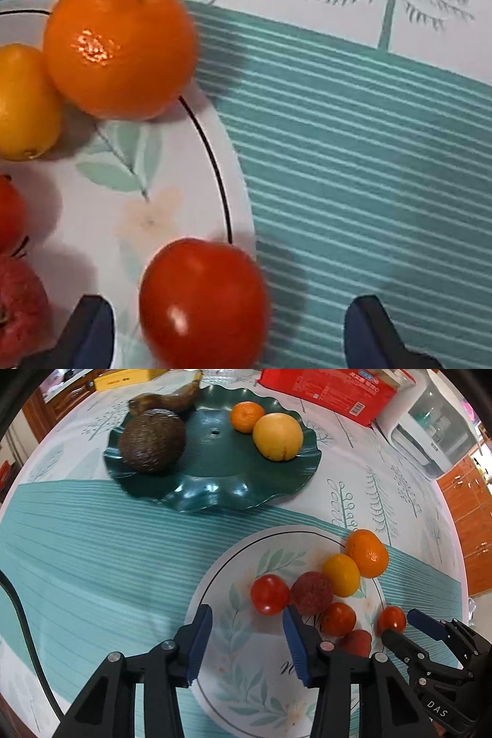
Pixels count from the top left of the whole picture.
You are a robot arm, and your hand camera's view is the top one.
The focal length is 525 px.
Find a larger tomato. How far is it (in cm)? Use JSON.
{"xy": [203, 311], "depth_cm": 11.7}
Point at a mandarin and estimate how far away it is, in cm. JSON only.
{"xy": [120, 45], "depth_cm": 13.2}
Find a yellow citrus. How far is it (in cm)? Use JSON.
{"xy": [15, 101], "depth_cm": 14.0}
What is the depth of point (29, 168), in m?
0.161
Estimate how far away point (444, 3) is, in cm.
16.9
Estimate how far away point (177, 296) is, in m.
0.119
